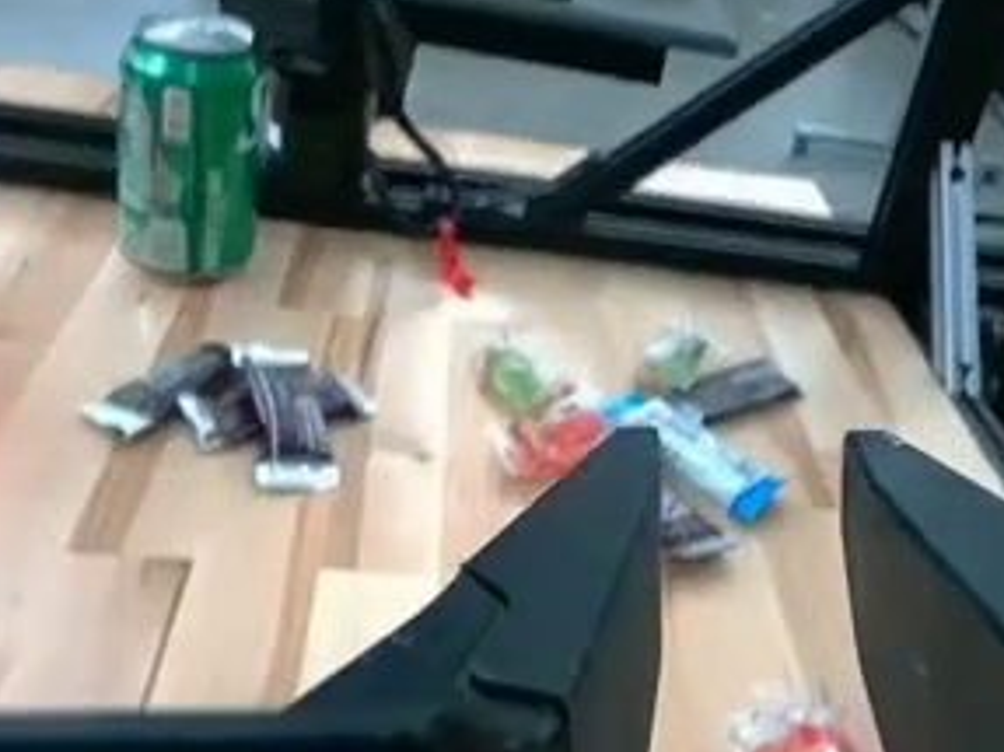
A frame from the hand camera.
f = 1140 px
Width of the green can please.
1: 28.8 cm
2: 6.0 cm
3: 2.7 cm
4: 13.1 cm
2

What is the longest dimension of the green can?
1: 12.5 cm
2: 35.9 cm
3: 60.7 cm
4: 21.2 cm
1

